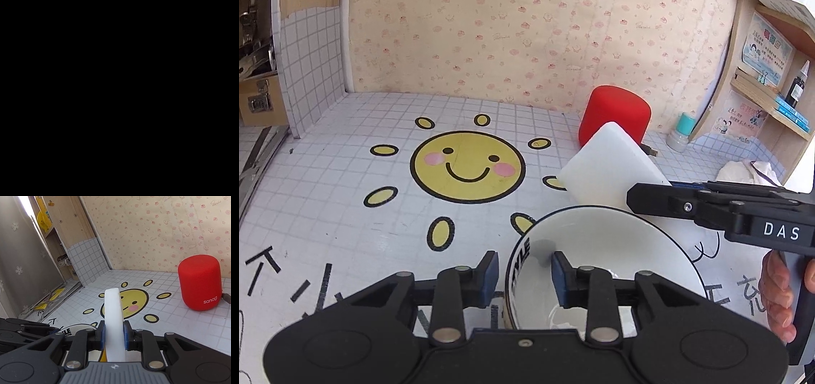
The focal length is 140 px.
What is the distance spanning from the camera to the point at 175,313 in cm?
23.9

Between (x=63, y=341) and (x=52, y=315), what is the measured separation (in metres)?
0.38

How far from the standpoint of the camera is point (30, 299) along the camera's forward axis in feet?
1.93

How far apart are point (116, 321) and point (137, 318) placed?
14.7 cm

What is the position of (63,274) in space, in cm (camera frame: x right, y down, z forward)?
(-26.3, -8.0, 68.0)

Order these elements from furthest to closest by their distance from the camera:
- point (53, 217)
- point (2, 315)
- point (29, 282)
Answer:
point (29, 282) > point (53, 217) > point (2, 315)

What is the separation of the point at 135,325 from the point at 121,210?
0.31 metres

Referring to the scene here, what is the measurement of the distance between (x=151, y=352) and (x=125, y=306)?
25.4cm

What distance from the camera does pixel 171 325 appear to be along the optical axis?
0.22 m

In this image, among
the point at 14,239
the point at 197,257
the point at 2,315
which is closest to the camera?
the point at 197,257

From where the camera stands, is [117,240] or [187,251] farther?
[117,240]

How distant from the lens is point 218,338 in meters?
0.15

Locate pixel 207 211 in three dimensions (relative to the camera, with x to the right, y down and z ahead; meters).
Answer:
(0.182, -0.154, 0.201)

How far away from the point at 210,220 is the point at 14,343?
372 millimetres

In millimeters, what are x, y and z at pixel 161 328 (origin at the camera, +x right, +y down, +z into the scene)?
(77, 64, 223)

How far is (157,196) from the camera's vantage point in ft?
0.84

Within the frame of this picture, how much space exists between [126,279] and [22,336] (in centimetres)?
35.2

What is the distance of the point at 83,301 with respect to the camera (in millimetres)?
420

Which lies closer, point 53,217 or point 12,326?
point 12,326

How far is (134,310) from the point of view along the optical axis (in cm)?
29.6

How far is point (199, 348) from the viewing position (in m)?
0.06

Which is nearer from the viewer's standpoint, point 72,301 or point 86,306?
point 86,306

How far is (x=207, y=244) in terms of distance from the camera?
248 millimetres
